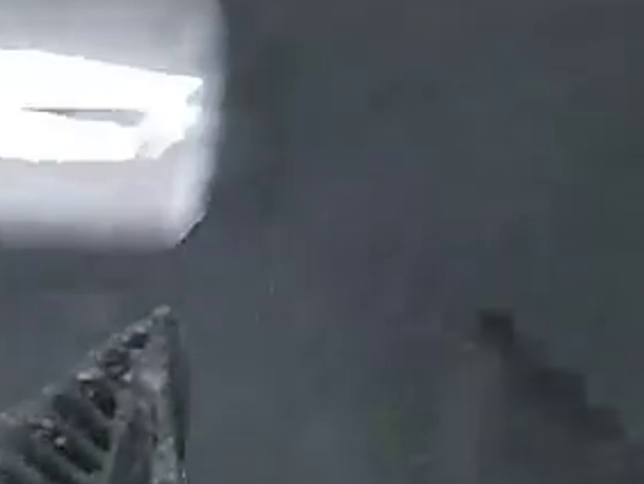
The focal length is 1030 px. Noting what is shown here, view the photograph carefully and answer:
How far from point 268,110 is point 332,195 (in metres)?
0.023

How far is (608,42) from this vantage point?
0.720 feet

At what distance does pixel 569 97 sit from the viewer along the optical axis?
0.728 ft

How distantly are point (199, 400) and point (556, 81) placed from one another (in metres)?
0.102

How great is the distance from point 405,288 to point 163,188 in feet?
0.193

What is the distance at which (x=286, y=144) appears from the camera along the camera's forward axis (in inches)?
8.30

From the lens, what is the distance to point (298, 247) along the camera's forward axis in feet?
0.721

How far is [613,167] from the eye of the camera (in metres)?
0.230

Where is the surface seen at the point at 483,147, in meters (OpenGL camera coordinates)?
(0.034, 0.020, -0.221)

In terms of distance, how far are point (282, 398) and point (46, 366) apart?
5.2cm

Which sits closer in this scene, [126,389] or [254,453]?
[126,389]

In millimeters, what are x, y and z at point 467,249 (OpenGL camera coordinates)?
(32, -2, -229)

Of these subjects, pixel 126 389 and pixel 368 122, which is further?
pixel 368 122

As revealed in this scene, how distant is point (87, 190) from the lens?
7.94 inches

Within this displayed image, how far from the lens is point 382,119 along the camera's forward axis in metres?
0.214

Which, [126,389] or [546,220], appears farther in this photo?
[546,220]

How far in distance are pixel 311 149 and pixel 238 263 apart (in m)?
0.029

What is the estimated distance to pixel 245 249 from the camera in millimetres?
217

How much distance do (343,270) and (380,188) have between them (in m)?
0.020

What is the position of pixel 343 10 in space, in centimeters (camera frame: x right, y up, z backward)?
(0.4, 4.6, -20.4)

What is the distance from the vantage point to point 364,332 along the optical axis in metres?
0.230
